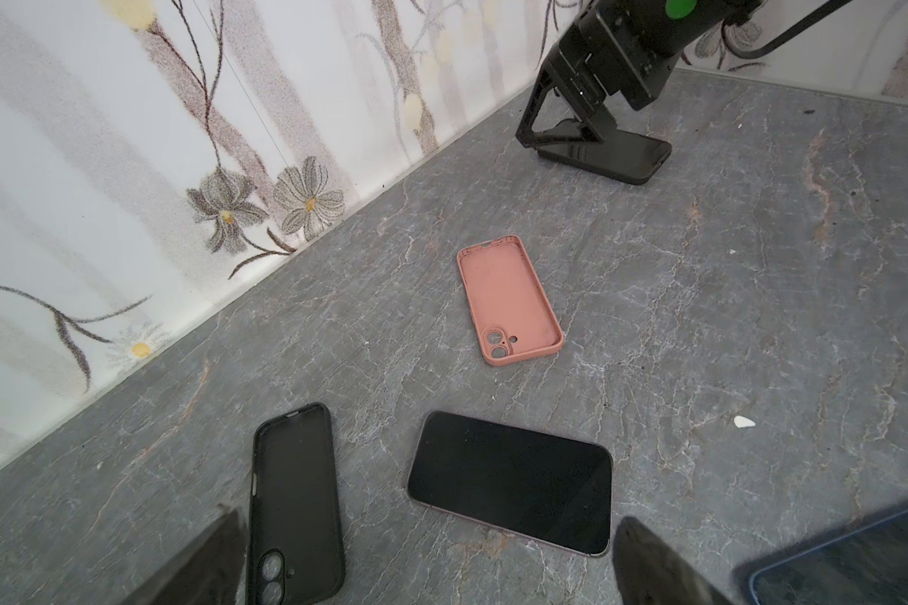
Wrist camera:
Which image half, right or left, should the arm drop a lid in so it is on the other side from the dark phone case at pixel [297, 528]? Format: JSON
Answer:
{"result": "right"}
For the dark phone case at pixel [297, 528] to come late in a sideways sweep across the picture, which side should the sweep start on, left or right? Format: JSON
Answer:
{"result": "right"}
